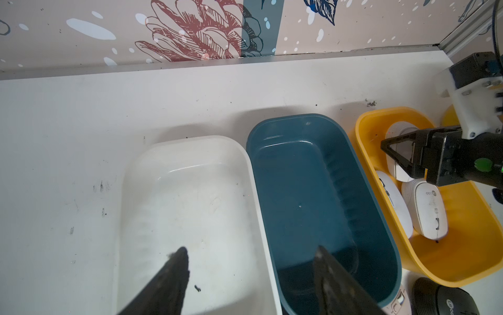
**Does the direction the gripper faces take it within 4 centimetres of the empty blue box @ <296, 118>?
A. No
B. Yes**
A. No

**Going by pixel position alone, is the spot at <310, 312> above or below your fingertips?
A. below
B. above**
A. below

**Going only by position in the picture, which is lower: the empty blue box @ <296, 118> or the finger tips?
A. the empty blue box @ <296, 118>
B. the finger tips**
B. the finger tips

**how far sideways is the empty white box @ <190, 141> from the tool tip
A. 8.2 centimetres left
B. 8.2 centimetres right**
A. 8.2 centimetres left

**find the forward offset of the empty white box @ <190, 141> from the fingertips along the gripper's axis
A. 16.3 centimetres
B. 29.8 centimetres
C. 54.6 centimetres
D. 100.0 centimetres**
A. 16.3 centimetres

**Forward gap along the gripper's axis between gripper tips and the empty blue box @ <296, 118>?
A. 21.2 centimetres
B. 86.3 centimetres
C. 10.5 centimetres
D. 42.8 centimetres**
A. 21.2 centimetres

